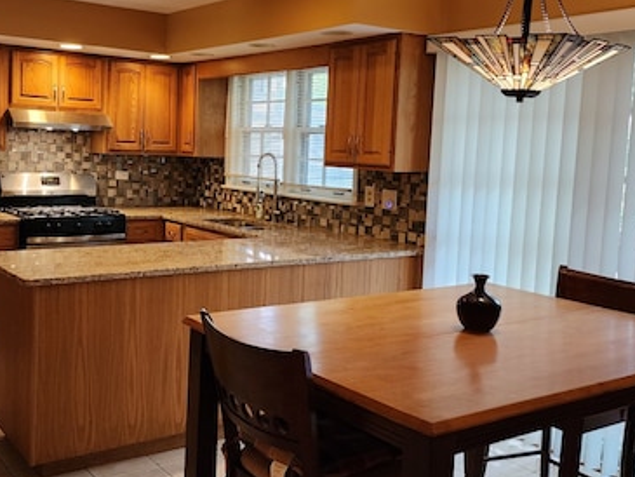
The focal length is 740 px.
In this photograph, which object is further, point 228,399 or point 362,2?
point 362,2

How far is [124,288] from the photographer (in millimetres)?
3158

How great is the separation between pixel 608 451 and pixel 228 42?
2.99 metres

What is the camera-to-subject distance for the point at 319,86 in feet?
16.3

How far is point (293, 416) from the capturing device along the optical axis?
178 cm

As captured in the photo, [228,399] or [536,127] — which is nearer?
[228,399]

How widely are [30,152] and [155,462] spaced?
298 centimetres

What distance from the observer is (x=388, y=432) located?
1.74 meters

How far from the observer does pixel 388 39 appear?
3973 mm

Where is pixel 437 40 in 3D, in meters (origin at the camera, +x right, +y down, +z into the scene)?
(0.36, -0.59, 2.25)

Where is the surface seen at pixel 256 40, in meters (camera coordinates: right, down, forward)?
(-0.36, -1.16, 4.28)

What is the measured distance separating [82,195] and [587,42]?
428cm

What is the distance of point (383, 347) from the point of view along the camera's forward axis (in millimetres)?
2184

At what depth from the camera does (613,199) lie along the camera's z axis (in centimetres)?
340

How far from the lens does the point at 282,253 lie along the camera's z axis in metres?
3.86

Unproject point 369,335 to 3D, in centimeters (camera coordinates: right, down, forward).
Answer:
(15, 29, 231)

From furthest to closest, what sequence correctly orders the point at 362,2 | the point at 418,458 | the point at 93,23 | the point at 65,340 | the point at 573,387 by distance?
the point at 93,23 > the point at 362,2 > the point at 65,340 > the point at 573,387 > the point at 418,458

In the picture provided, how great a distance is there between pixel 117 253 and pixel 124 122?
2.13m

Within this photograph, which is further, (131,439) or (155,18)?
(155,18)

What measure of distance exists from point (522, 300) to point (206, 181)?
354 cm

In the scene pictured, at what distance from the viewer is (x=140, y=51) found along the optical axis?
16.3 feet

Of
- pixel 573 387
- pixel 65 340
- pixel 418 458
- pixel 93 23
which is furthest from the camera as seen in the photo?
pixel 93 23

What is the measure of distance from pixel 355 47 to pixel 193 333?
242cm
